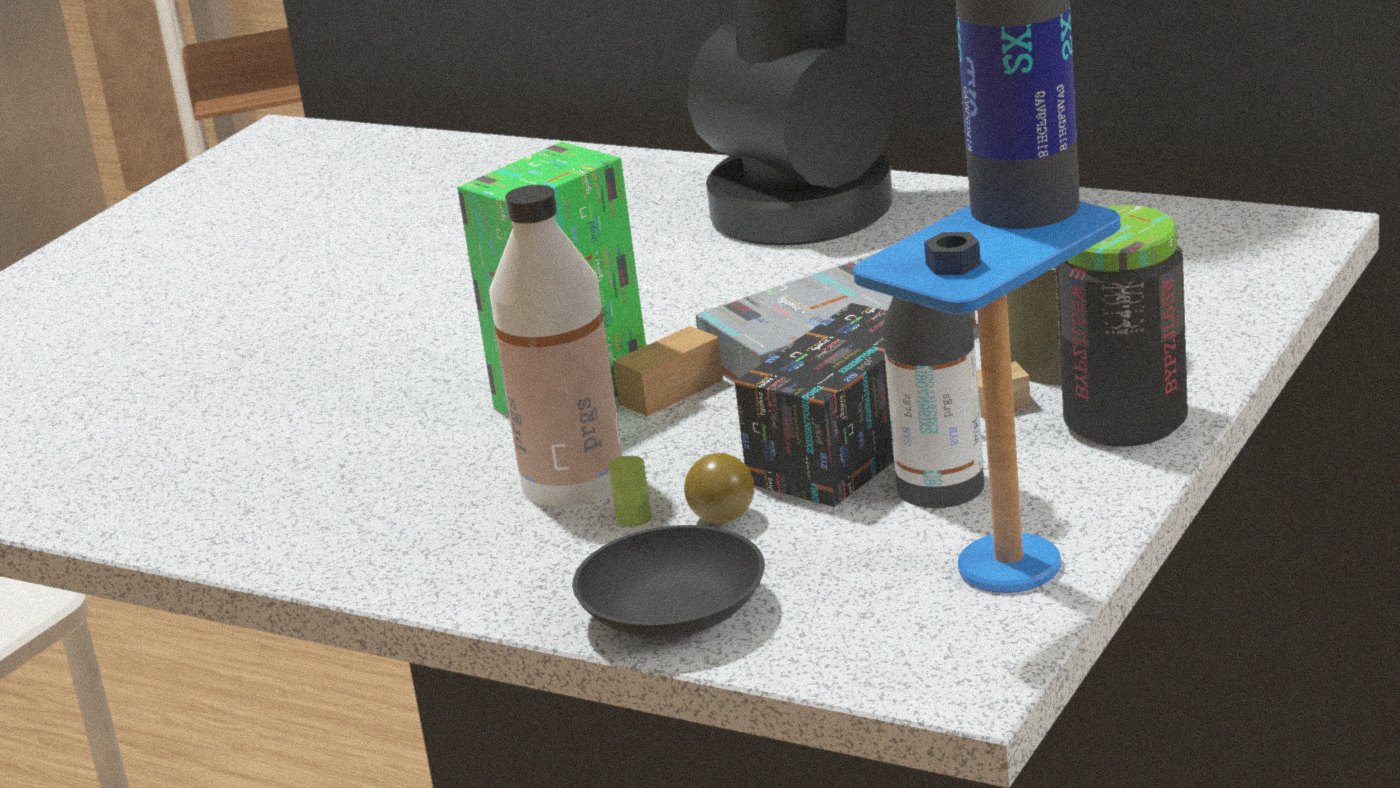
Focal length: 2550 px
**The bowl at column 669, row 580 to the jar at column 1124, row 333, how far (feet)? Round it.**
1 ft

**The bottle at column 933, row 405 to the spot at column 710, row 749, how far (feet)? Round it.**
3 ft

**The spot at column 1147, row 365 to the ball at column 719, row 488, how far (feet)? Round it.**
1 ft

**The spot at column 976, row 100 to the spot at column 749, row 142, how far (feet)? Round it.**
2 ft

